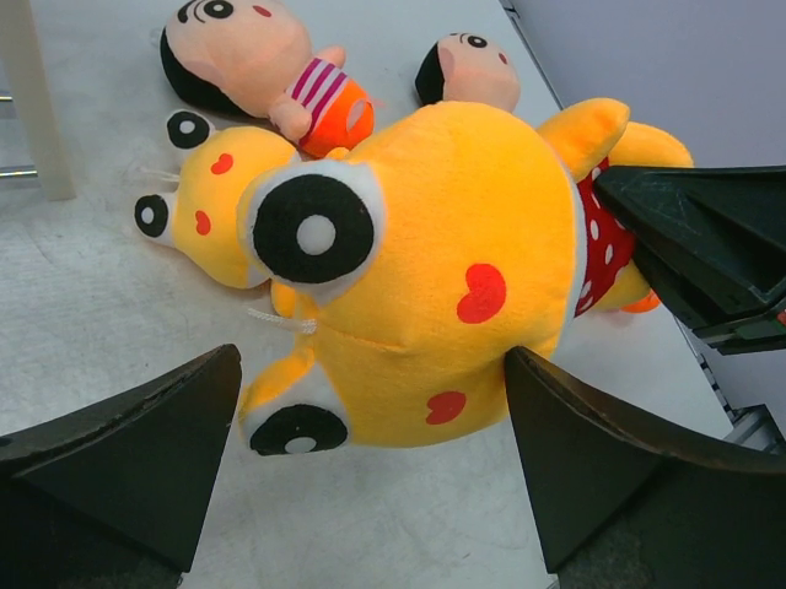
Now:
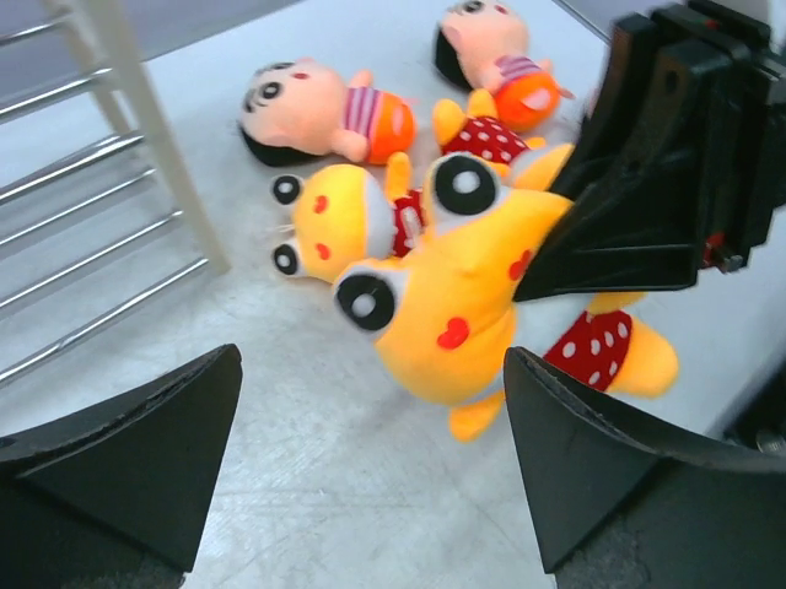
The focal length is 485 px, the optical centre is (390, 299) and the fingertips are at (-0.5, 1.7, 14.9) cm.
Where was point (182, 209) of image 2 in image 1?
[12, 95]
